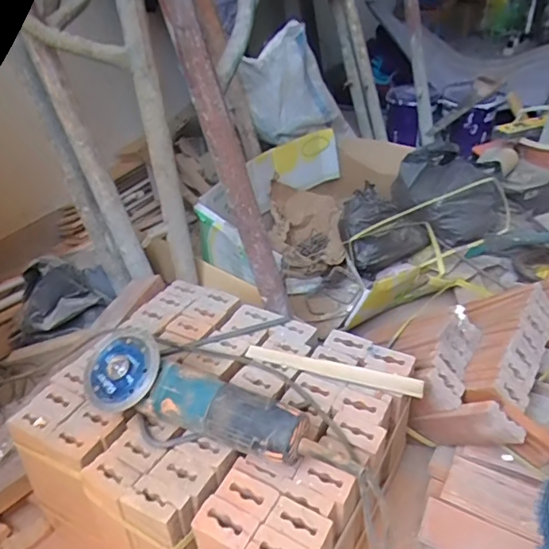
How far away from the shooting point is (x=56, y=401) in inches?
26.50

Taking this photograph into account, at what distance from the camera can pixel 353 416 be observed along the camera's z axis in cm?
62.8

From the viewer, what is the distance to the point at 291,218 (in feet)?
4.254

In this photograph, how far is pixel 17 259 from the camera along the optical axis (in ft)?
4.534

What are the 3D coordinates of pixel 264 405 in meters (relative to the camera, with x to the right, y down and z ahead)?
(-0.010, 0.139, 0.547)

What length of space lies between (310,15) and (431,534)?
1.734 meters

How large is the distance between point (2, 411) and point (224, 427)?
1.671 ft

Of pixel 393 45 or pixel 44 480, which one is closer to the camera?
pixel 44 480

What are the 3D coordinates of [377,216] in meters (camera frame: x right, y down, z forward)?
(0.236, -0.134, 1.188)

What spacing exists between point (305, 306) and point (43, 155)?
0.743 m

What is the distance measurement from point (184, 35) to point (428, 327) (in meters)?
0.540

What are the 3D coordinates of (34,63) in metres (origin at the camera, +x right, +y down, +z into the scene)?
(-0.387, -0.341, 0.834)

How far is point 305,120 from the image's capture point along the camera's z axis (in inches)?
52.28

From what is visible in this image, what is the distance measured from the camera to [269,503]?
0.543 metres

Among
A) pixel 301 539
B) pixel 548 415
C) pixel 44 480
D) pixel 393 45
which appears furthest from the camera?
pixel 393 45

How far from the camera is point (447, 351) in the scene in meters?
0.763

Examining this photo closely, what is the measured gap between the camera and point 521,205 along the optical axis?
1381mm

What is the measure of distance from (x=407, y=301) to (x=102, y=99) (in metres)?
0.959

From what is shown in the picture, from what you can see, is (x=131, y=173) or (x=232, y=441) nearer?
(x=232, y=441)

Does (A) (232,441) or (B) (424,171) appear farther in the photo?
(B) (424,171)

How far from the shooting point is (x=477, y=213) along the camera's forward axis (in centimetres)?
119.5

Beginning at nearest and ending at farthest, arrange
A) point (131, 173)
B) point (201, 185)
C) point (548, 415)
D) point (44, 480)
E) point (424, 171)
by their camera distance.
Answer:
point (44, 480), point (548, 415), point (424, 171), point (201, 185), point (131, 173)

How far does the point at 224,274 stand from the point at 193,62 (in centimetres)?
52.0
